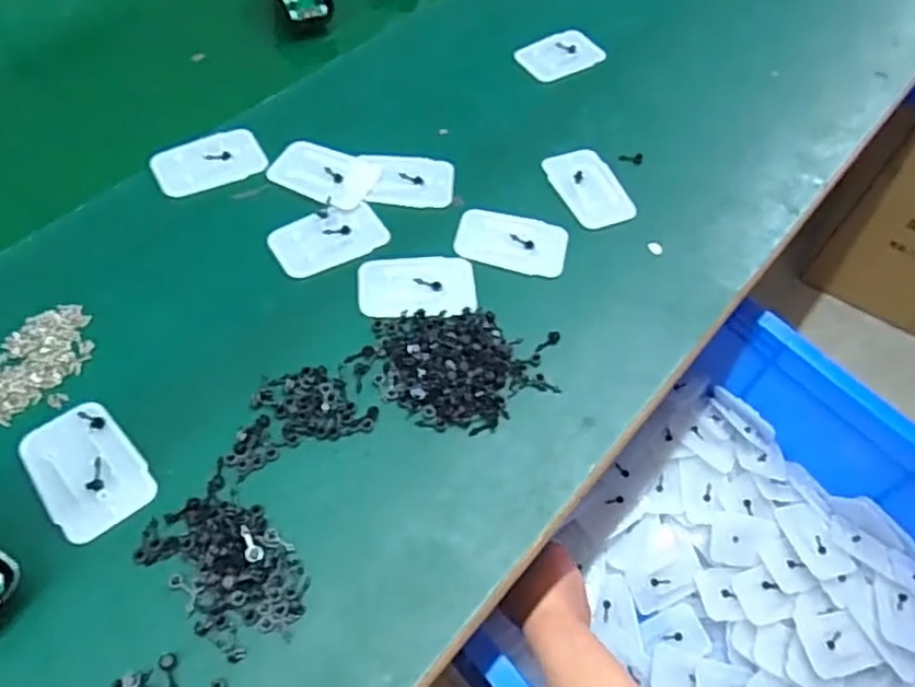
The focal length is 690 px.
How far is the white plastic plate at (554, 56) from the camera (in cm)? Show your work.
Endpoints: (524, 69), (595, 43)
Real size ≈ 6.2 cm
Size in the image = √((595 - 524)² + (69 - 43)²) = 76 px
Distance = focal length × real size / size in the image = 690 × 6.2 / 76 = 56.3 cm
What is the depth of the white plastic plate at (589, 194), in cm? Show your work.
Endpoints: (563, 153), (612, 226)
Real size ≈ 6.1 cm
Size in the image = √((612 - 563)² + (226 - 153)²) = 88 px
Distance = focal length × real size / size in the image = 690 × 6.1 / 88 = 47.8 cm
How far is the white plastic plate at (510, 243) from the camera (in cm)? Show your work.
Endpoints: (456, 230), (565, 257)
Real size ≈ 7.3 cm
Size in the image = √((565 - 456)² + (257 - 230)²) = 112 px
Distance = focal length × real size / size in the image = 690 × 7.3 / 112 = 45.0 cm
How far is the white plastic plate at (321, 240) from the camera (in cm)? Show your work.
Endpoints: (275, 259), (380, 219)
Real size ≈ 7.1 cm
Size in the image = √((380 - 275)² + (259 - 219)²) = 112 px
Distance = focal length × real size / size in the image = 690 × 7.1 / 112 = 43.7 cm
